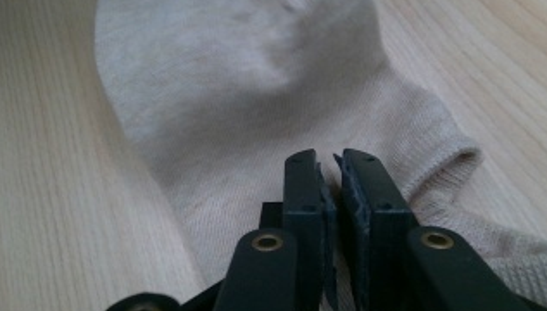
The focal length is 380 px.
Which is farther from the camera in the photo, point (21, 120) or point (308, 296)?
point (21, 120)

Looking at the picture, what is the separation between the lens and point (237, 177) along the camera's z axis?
0.364 feet

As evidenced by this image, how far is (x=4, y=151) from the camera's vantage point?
140mm

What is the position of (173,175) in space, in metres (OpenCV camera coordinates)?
(-0.029, 0.006, 0.110)

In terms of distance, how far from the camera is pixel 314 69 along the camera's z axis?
0.406ft

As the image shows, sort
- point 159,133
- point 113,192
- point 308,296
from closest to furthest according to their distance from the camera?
point 308,296, point 159,133, point 113,192

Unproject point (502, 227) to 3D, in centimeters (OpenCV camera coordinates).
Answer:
(6.0, 1.9, 9.5)

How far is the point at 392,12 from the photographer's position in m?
0.14

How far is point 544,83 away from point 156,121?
0.12 meters

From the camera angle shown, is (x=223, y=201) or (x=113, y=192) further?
(x=113, y=192)

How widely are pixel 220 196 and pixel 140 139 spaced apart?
26 millimetres

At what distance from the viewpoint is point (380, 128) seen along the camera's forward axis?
0.11 m

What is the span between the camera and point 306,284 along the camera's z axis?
68 millimetres

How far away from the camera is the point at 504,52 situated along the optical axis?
0.417ft

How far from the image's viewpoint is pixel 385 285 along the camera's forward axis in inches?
2.66
